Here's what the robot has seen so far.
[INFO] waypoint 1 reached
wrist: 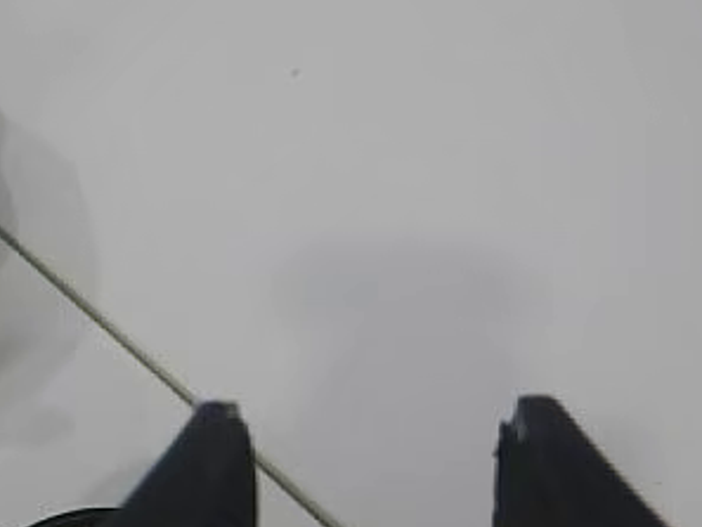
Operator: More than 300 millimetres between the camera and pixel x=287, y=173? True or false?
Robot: True.
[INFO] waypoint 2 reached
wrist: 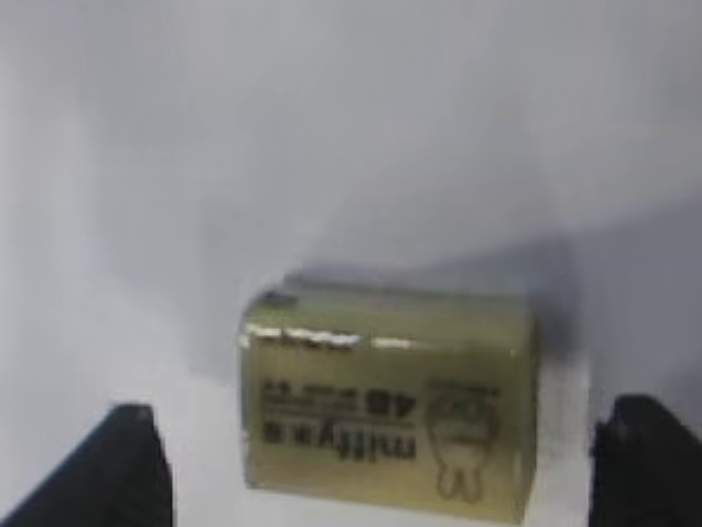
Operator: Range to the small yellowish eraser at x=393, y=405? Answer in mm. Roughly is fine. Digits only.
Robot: 113
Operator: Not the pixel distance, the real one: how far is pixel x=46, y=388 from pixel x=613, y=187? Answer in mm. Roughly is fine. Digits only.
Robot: 76
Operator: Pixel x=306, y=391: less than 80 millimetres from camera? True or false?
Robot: False.
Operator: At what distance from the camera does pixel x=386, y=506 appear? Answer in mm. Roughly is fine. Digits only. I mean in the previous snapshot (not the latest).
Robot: 431
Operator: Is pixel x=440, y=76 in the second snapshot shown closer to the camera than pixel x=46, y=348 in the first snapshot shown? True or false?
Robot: True.
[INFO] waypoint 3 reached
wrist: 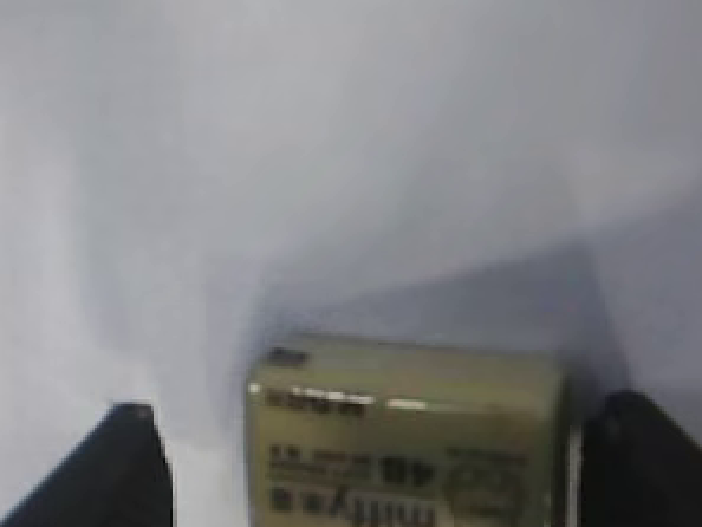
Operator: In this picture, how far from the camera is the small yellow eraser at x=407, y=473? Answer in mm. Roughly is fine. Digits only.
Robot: 111
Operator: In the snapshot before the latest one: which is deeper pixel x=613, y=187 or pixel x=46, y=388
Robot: pixel x=46, y=388
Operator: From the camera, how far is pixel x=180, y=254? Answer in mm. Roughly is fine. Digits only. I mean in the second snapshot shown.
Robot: 139
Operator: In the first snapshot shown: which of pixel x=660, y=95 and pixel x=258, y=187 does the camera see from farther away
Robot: pixel x=660, y=95
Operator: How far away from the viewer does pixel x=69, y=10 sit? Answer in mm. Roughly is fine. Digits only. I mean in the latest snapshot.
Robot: 121
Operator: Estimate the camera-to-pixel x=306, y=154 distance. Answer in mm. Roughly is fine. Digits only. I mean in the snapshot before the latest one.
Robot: 131
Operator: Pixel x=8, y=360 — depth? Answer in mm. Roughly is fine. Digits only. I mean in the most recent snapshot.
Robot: 141
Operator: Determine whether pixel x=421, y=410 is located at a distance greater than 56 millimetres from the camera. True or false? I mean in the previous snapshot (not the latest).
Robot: True.
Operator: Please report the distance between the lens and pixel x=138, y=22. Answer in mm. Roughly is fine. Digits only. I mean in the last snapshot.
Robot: 119
